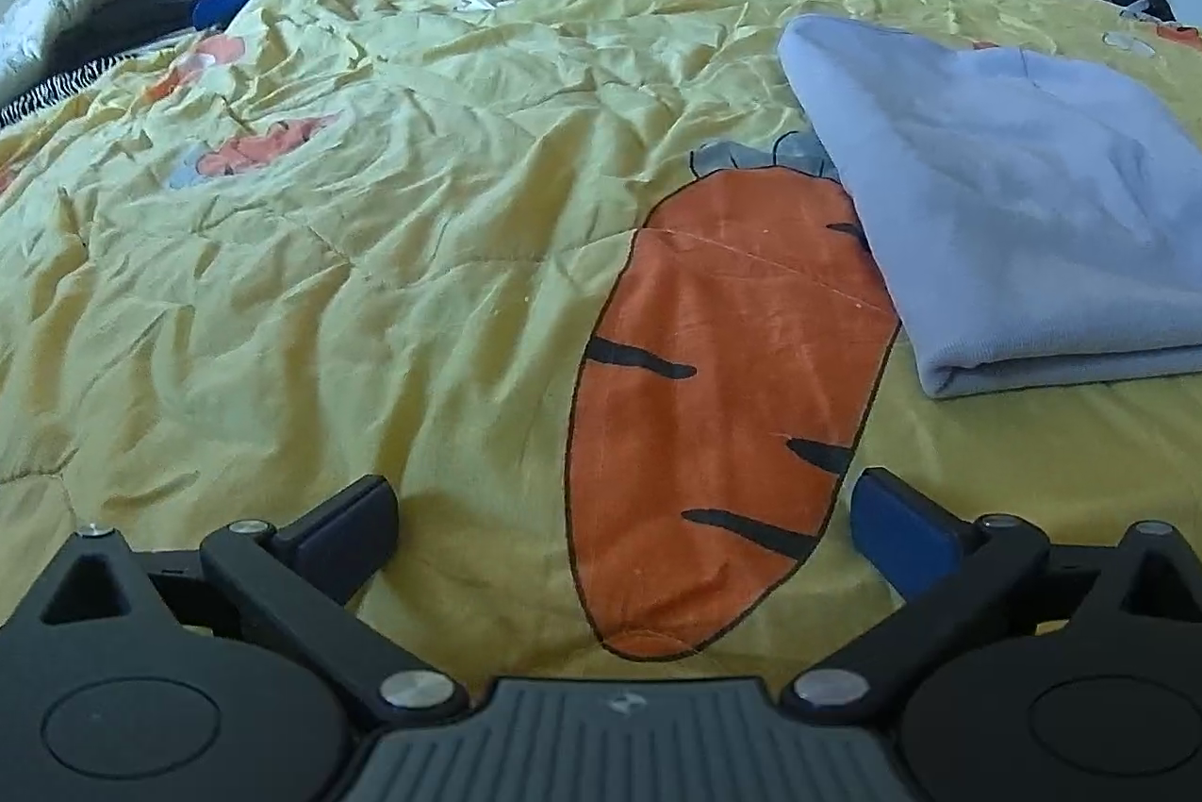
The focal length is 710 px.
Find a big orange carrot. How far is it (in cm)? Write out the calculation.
Position in the image: (728, 393)
Opposite edges: (586, 349), (854, 448)
Span in pixels = sqrt((854 - 586)^2 + (448 - 349)^2) = 286 px
Physical span ≈ 7.3 cm
Distance from the camera = focal length * physical span / span in pixels = 710 * 7.3 / 286 = 18.1 cm
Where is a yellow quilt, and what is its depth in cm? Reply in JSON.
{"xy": [304, 250], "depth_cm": 23.2}
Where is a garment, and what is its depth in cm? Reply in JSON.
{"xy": [1039, 212], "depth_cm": 20.4}
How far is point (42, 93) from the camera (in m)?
0.579
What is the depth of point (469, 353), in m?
0.185
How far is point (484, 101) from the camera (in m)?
0.338
